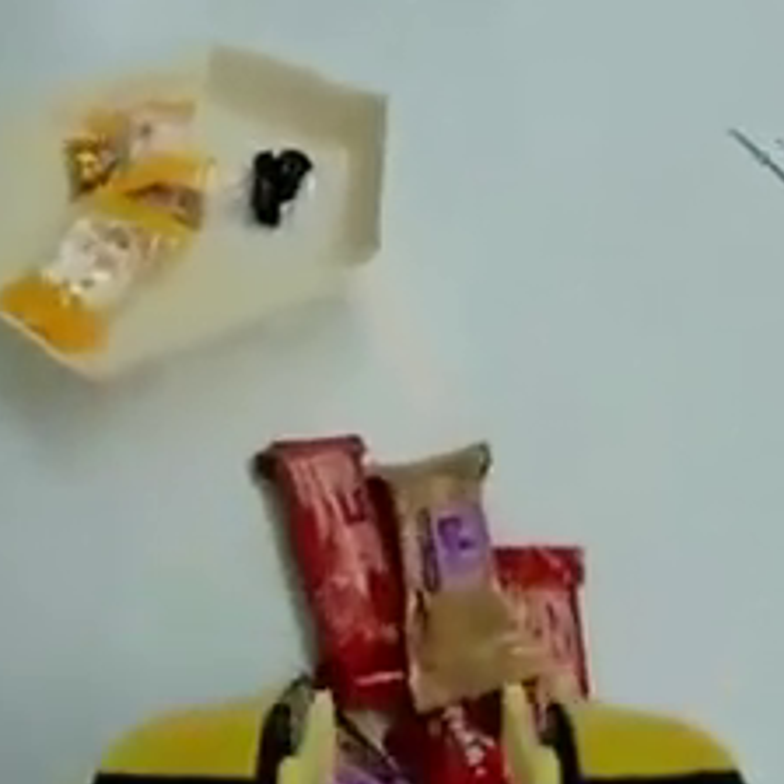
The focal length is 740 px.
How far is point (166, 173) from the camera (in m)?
0.30
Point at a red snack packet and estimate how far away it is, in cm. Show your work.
Position in the image: (341, 544)
Opposite edges: (301, 583), (394, 553)
Apparent span = sqrt((394 - 301)^2 + (583 - 553)^2) = 98 px
True span: about 2.9 cm
Distance = focal length * true span / apparent span = 740 * 2.9 / 98 = 21.9 cm
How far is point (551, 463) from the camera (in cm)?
25.5
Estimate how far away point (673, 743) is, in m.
0.09
